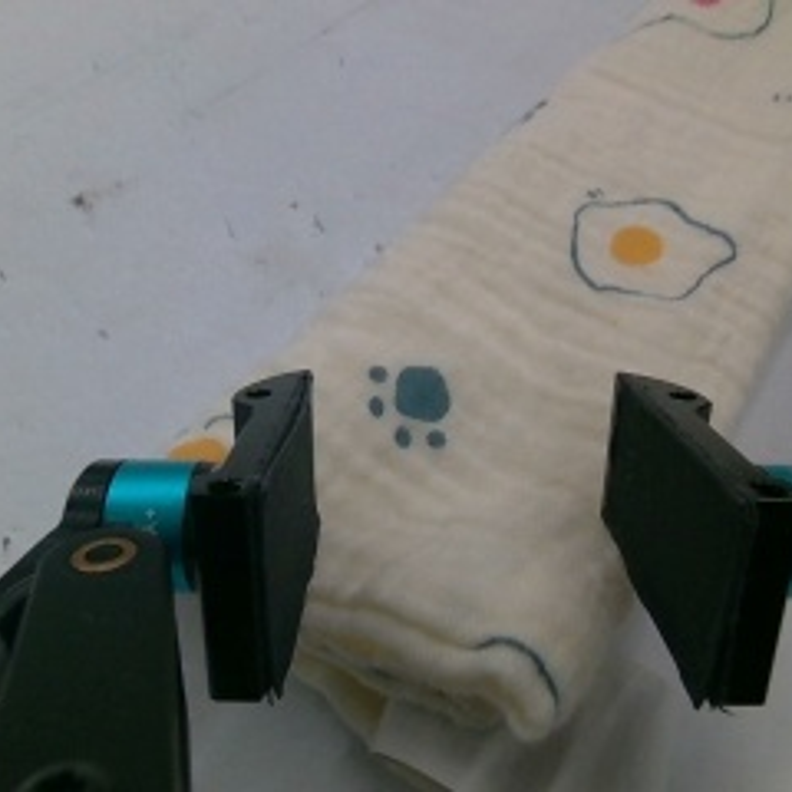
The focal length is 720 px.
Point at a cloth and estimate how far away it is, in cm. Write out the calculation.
Location: (612, 255)
Endpoints: (416, 227), (738, 409)
Size in the image = √((738 - 416)² + (409 - 227)²) = 370 px
Real size ≈ 7.0 cm
Depth = focal length × real size / size in the image = 720 × 7.0 / 370 = 13.6 cm
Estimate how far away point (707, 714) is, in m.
0.110
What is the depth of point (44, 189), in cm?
17.9
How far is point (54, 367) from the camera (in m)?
0.147
